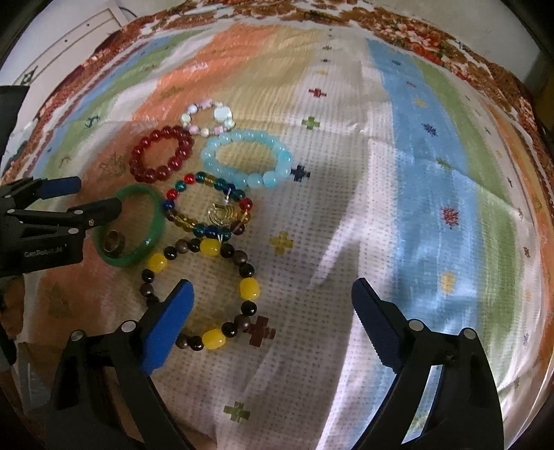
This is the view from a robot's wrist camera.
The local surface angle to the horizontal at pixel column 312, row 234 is 0°.
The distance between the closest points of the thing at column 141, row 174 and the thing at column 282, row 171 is 12 mm.
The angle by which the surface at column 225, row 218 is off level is 4°.
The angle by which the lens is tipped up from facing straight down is 22°.
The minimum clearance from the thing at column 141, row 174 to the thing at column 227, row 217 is 13 mm.
